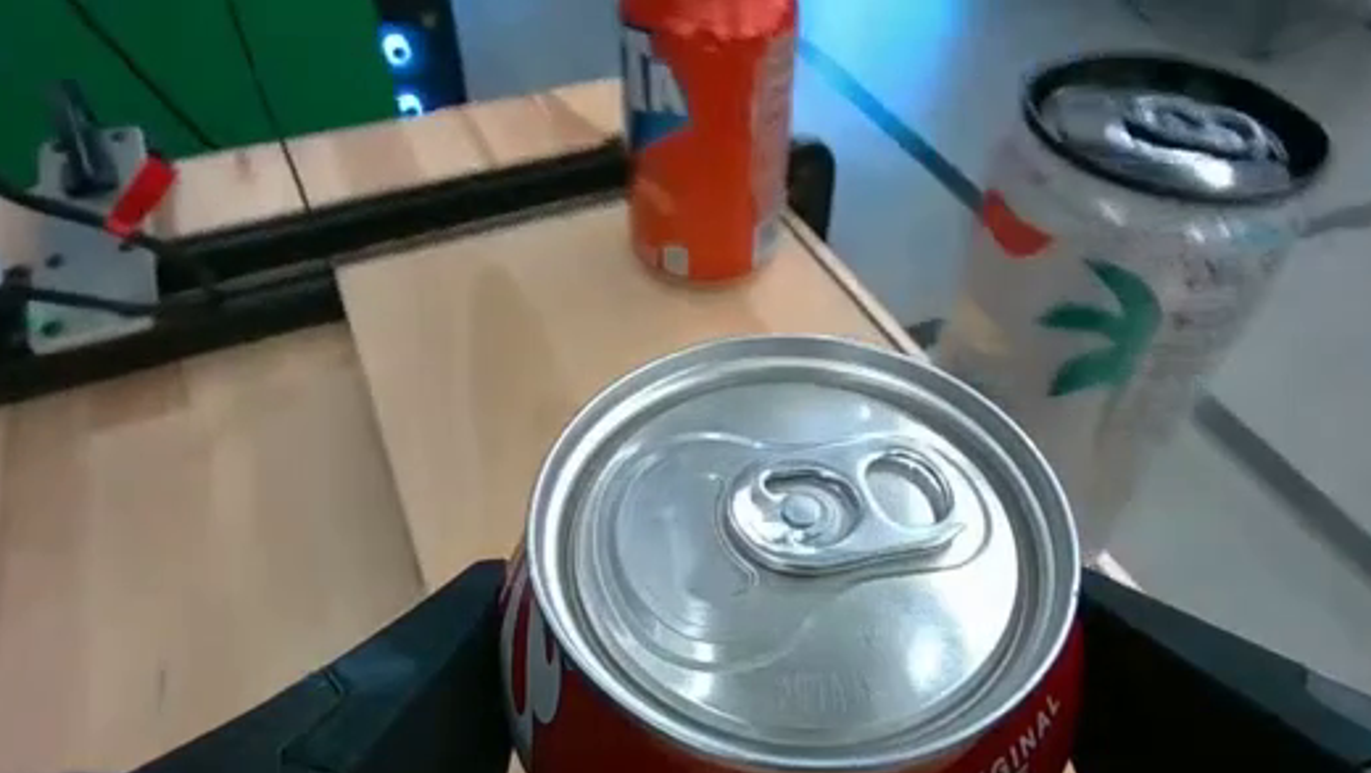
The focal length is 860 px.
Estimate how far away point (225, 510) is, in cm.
33.9
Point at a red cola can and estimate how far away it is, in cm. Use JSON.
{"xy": [792, 639], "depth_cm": 7.8}
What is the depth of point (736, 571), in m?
0.082
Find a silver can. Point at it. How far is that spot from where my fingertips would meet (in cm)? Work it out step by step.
Where the fingertips would meet: pixel (807, 607), depth ≈ 10.9 cm
Silver can: pixel (1161, 162), depth ≈ 14.9 cm
Ahead = object depth − fingertip depth = 14.9 − 10.9 = 4.0 cm
Right of the fingertips ≈ 6.6 cm
Down from the fingertips ≈ -7.1 cm
Straight-line distance = √(ahead² + right² + down²) = √(4.0² + 6.6² + (-7.1)²) = 10.5 cm
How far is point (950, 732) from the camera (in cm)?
7.3
